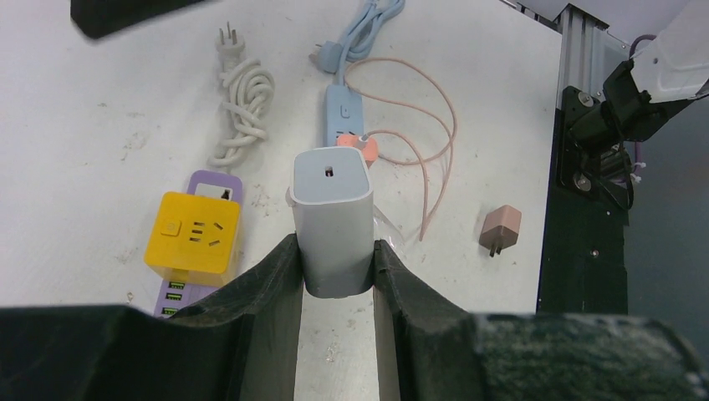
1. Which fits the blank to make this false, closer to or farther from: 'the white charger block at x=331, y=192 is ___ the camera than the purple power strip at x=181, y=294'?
farther from
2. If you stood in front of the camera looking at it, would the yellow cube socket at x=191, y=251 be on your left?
no
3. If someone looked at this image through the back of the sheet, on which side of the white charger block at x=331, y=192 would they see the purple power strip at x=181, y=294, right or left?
right
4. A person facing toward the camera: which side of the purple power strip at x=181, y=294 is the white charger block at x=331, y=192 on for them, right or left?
left
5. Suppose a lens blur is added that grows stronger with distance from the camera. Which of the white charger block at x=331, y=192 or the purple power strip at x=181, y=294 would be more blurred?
the purple power strip
